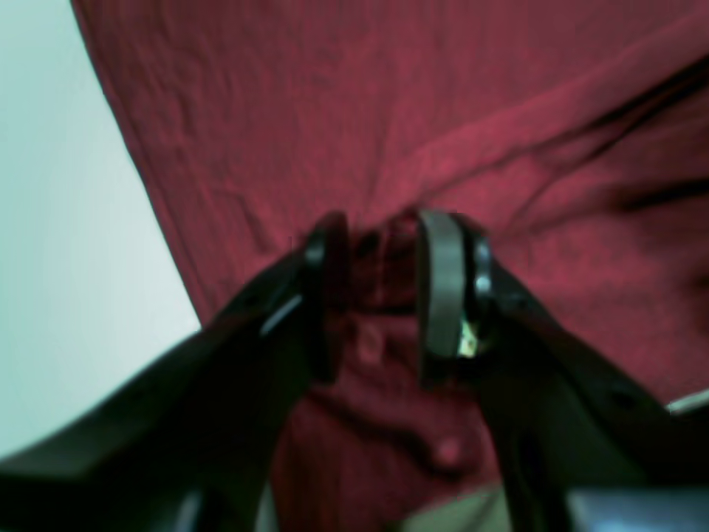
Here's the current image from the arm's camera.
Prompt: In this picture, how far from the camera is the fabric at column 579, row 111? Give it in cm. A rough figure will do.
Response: about 17 cm

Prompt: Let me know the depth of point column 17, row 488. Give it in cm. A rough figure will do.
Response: about 4 cm

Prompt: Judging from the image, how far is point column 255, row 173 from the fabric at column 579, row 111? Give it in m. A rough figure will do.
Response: about 0.16 m

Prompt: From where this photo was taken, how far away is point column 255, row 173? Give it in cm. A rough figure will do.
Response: about 21 cm

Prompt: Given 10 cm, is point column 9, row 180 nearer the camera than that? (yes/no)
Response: no

